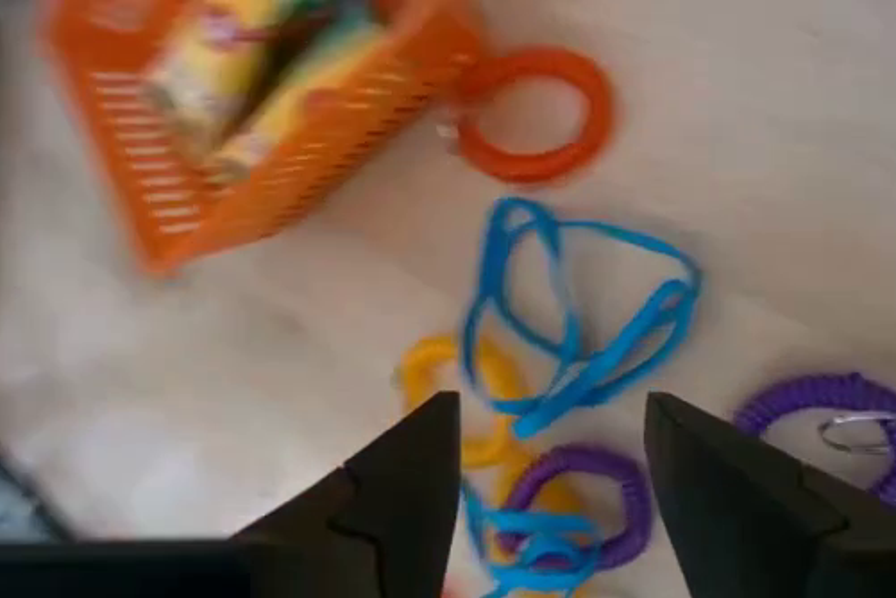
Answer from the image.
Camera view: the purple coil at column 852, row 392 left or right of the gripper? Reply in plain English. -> Relative to the gripper, the purple coil at column 852, row 392 is on the right.
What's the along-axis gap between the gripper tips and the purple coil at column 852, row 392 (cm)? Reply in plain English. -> Moving straight along its axis, the tool tip reaches the level of the purple coil at column 852, row 392 after 4.3 cm.
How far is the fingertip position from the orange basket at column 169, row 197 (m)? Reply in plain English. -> Right now, the orange basket at column 169, row 197 is 0.188 m from the gripper tips.
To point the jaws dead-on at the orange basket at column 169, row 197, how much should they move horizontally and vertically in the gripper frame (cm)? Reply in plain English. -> The sideways and vertical offset from the gripper's axis to the orange basket at column 169, row 197 is 13.9 cm left and 2.1 cm up.
